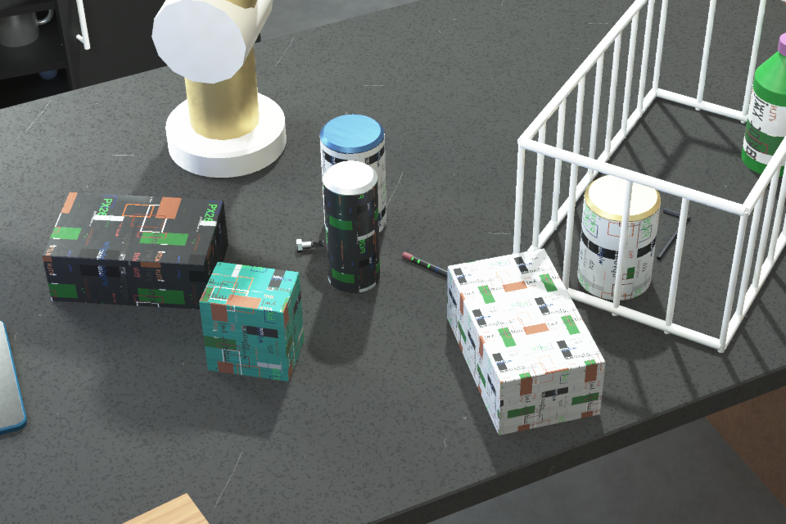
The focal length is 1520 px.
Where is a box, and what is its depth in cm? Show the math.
Location: (252, 321)
Edges: (244, 375), (258, 267)
Apparent size = √((258 − 244)² + (375 − 267)²) = 109 px
Actual size ≈ 10.5 cm
Distance from the camera = focal length × actual size ÷ apparent size = 1520 × 10.5 ÷ 109 = 146.4 cm
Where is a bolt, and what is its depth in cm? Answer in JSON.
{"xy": [308, 245], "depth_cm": 158.7}
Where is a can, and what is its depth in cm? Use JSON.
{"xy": [608, 236], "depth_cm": 147.1}
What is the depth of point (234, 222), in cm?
163.1
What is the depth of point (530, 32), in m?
1.915
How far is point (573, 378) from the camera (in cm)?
136.5
